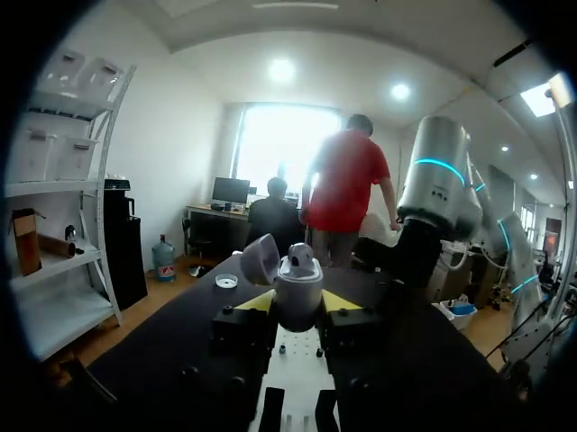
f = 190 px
<question>Work out how far the spot at pixel (270, 85) is from the camera's viewpoint. Answer in a sentence.</question>
<answer>Looking through the camera, the spot at pixel (270, 85) is about 2096 mm away.</answer>
<question>Work out how far the spot at pixel (167, 328) is from the camera's viewpoint. Answer in a sentence.</question>
<answer>Looking through the camera, the spot at pixel (167, 328) is about 237 mm away.</answer>
<question>Work out how far the earbud case at (299, 297) is from the camera's viewpoint. Answer in a sentence.</question>
<answer>Looking through the camera, the earbud case at (299, 297) is about 92 mm away.</answer>
<question>Work out how far the spot at pixel (437, 207) is from the camera's viewpoint. Answer in a sentence.</question>
<answer>Looking through the camera, the spot at pixel (437, 207) is about 190 mm away.</answer>
<question>Work out how far the spot at pixel (176, 274) is from the camera's viewpoint. Answer in a sentence.</question>
<answer>Looking through the camera, the spot at pixel (176, 274) is about 1726 mm away.</answer>
<question>Work out how far the spot at pixel (181, 229) is from the camera's viewpoint. Answer in a sentence.</question>
<answer>Looking through the camera, the spot at pixel (181, 229) is about 2163 mm away.</answer>
<question>i need the depth for the spot at pixel (251, 198)
Answer in a sentence.</question>
<answer>In this image, the depth of the spot at pixel (251, 198) is roughly 2677 mm.</answer>
